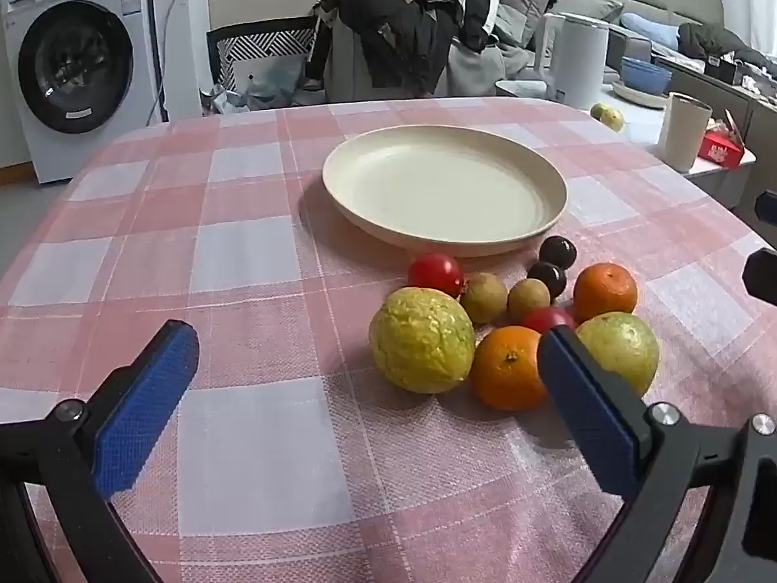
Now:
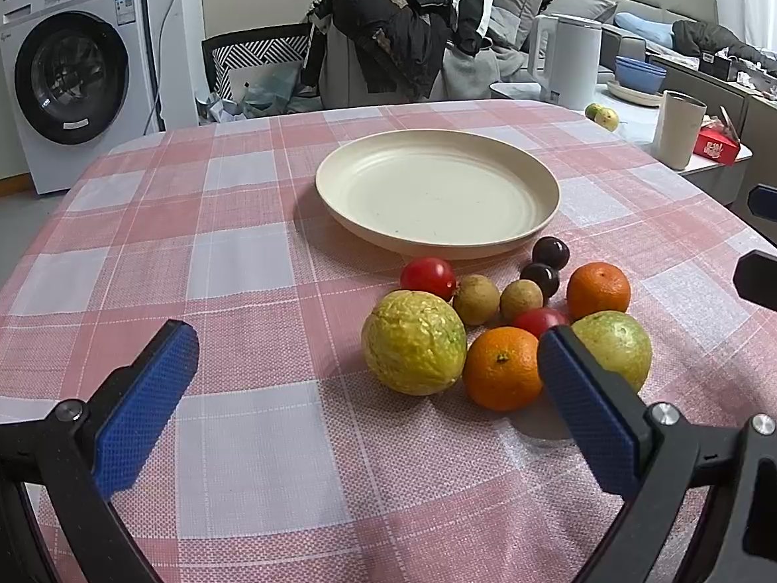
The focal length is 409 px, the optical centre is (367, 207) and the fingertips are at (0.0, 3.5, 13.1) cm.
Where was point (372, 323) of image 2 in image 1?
[381, 319]
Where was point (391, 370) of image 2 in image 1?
[400, 367]
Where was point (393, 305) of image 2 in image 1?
[403, 302]
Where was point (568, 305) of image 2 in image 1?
[574, 305]
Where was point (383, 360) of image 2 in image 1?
[392, 357]
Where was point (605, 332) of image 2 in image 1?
[614, 333]
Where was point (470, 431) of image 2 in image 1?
[476, 430]
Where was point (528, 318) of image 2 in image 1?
[536, 318]
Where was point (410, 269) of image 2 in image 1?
[417, 266]
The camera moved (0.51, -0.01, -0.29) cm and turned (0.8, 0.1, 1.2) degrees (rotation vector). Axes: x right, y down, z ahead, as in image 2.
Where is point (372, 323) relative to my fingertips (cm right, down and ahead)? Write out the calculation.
In image 1: (381, 319)
Lens distortion: small
With the camera's turn undone = (381, 319) rotated by (-0.8, -0.1, -1.2) degrees = (383, 325)
Shift in x = 383 - 372 = 11 px
Pixels from centre = 383 - 367 = 16 px
Depth = (focal length * move right - pixels from centre * move ahead) / shift = (409 * 0.51 - 16 * (-0.29)) / 11 = (208.59 - (-4.64)) / 11 = 213.23 / 11 = 19.4 cm
Right of the camera: about 0.3 cm
Down from the camera: about 5.7 cm
From the fingertips = (right, down, depth) - fingertips = (0.3, 5.7, 19.4) - (0.0, 3.5, 13.1) = (0.3, 2.2, 6.3) cm
Between the fingers? no
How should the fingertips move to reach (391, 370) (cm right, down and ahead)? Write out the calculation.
In image 1: (400, 367)
Lens distortion: small
With the camera's turn undone = (400, 367) rotated by (-0.8, -0.1, -1.2) degrees = (403, 373)
Shift in x = 403 - 391 = 12 px
Pixels from centre = 403 - 367 = 36 px
Depth = (focal length * move right - pixels from centre * move ahead) / shift = (409 * 0.51 - 36 * (-0.29)) / 12 = (208.59 - (-10.44)) / 12 = 219.03 / 12 = 18.3 cm
Right of the camera: about 1.2 cm
Down from the camera: about 7.7 cm
From the fingertips = (right, down, depth) - fingertips = (1.2, 7.7, 18.3) - (0.0, 3.5, 13.1) = (1.2, 4.2, 5.2) cm
Between the fingers? no
